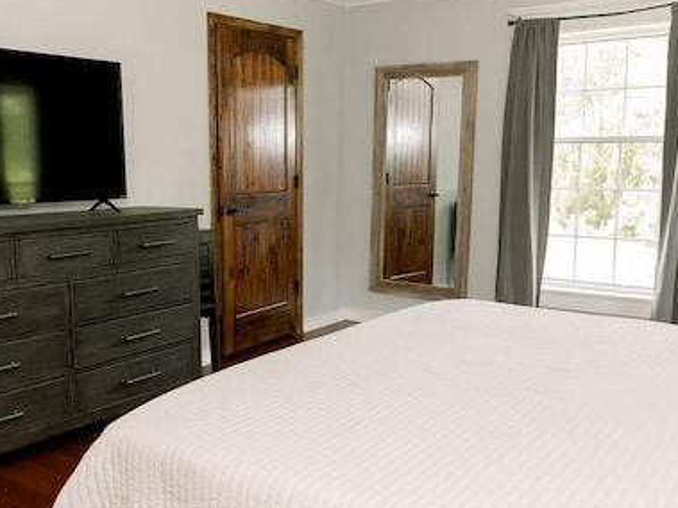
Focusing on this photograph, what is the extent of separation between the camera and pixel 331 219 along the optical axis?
5682 millimetres

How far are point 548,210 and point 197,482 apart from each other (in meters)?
3.72

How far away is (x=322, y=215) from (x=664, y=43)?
2.54 meters

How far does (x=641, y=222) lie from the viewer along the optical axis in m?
4.65

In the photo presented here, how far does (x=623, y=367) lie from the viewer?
218 centimetres

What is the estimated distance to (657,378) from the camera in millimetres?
2075

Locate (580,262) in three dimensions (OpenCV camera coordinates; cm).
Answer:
(159, 6, 488)

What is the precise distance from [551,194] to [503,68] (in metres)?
0.89

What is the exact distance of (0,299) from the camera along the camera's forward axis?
2.90 meters

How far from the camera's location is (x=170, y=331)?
144 inches

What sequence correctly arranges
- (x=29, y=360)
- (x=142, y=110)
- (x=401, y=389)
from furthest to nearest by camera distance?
(x=142, y=110) > (x=29, y=360) > (x=401, y=389)

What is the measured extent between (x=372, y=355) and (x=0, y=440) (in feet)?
5.60

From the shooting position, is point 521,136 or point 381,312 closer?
point 521,136

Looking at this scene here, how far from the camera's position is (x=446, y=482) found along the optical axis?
4.52 feet

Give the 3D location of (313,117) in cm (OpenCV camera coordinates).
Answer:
(-19, -100, 536)

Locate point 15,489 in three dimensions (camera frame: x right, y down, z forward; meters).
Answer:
(-1.29, 0.94, 2.84)

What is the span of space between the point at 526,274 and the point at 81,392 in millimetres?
2887

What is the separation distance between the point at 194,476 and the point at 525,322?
162 centimetres

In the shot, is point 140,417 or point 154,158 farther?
point 154,158

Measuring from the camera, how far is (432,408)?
1.79 m

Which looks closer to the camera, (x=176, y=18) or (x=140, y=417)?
(x=140, y=417)

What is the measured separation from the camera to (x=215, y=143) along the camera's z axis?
4.54 metres

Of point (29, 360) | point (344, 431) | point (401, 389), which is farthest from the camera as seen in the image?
point (29, 360)
